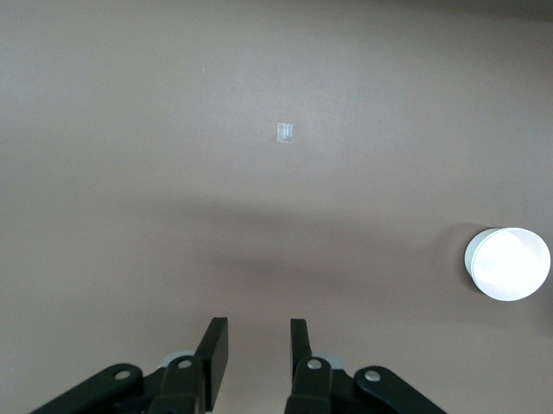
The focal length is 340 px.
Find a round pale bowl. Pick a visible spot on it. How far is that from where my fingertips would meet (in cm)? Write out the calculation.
Where the fingertips would meet: at (258, 337), depth: about 16.4 cm
Round pale bowl: at (507, 263), depth: about 55.4 cm
Ahead = object depth - fingertip depth = 55.4 - 16.4 = 39.0 cm
Right of the fingertips: about 39.2 cm
Down from the fingertips: about 2.6 cm
Straight-line distance = sqrt(ahead^2 + right^2 + down^2) = sqrt(39.0^2 + 39.2^2 + 2.6^2) = 55.4 cm
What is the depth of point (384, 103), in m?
0.529
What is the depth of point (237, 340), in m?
0.601
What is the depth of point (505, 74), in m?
0.517
